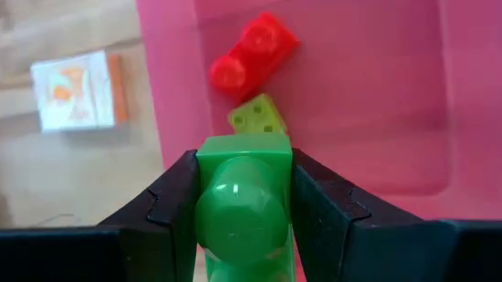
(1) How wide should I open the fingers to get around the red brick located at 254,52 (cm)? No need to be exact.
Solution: 4 centimeters.
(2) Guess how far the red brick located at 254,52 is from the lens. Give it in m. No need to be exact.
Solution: 0.19 meters.
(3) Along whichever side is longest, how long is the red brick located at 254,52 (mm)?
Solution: 61 millimeters.
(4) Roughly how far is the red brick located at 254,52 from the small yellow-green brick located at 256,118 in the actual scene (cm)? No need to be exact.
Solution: 5 centimeters.
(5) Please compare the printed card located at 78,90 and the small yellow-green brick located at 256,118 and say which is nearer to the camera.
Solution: The small yellow-green brick.
